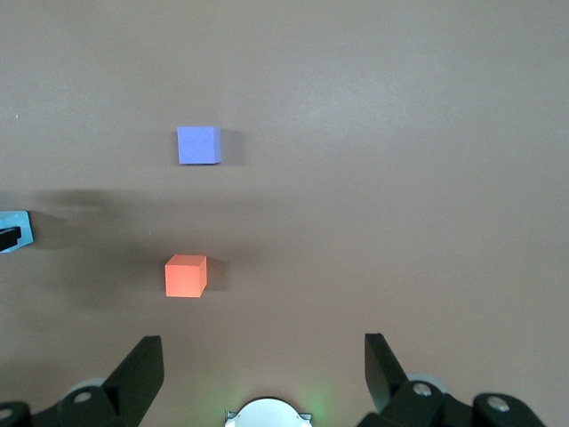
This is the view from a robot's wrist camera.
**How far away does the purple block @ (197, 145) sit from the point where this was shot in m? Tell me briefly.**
I'd say 0.565 m.

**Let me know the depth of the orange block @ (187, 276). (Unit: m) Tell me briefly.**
Approximately 0.611 m.

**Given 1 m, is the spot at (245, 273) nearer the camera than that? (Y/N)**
Y

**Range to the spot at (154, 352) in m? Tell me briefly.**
The camera is 0.142 m from the spot at (154, 352).

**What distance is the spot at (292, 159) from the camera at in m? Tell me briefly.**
Somewhere near 0.628 m.

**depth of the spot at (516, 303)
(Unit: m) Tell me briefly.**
0.681 m, roughly.

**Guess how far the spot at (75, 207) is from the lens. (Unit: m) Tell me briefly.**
0.652 m from the camera.

